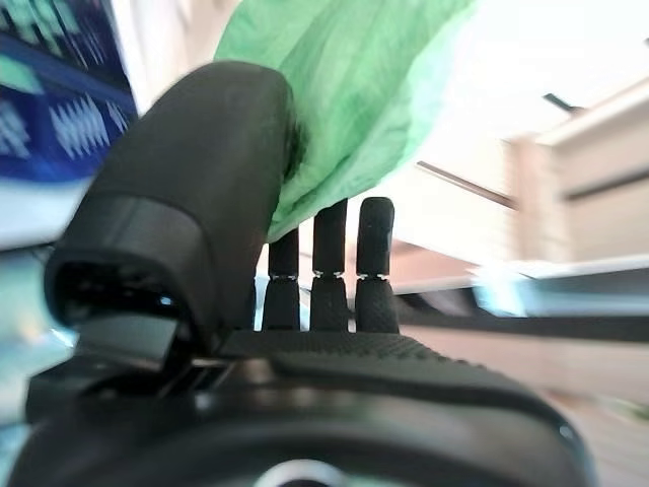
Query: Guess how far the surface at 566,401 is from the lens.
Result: Its depth is about 27.1 centimetres.
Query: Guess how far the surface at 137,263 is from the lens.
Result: Its depth is about 4.8 centimetres.
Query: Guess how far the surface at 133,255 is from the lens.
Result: Its depth is about 4.8 centimetres.
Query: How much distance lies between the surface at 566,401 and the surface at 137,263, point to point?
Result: Roughly 37.3 centimetres in a straight line.
